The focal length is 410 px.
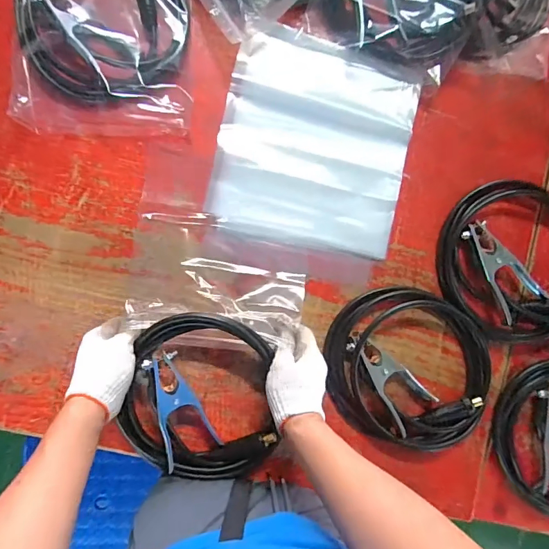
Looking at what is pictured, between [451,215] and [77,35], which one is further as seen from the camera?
[451,215]

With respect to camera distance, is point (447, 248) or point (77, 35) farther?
point (447, 248)

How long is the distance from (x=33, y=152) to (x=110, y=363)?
0.324 meters

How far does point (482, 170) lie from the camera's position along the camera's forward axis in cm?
68.0

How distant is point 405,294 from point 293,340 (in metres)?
0.200

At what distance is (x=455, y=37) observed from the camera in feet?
1.946

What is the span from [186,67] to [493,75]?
1.601 feet

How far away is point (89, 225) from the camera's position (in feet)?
1.914

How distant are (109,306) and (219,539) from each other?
32.9 centimetres

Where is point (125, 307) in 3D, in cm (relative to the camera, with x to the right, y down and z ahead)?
(-21.1, 4.7, 58.5)

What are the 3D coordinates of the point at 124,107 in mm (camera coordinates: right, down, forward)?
(-208, -232, 573)

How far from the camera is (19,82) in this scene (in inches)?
21.98

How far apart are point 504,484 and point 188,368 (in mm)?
548

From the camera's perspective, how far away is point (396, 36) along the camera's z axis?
23.99 inches

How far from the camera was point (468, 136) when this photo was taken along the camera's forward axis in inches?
26.54

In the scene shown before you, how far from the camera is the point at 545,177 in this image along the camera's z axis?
2.204 feet

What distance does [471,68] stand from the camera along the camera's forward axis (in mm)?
660

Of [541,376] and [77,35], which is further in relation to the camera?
[541,376]

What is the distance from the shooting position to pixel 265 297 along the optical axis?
60.4 centimetres

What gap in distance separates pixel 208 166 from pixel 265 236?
13.2 cm

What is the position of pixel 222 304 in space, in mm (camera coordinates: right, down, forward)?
(-75, 43, 592)
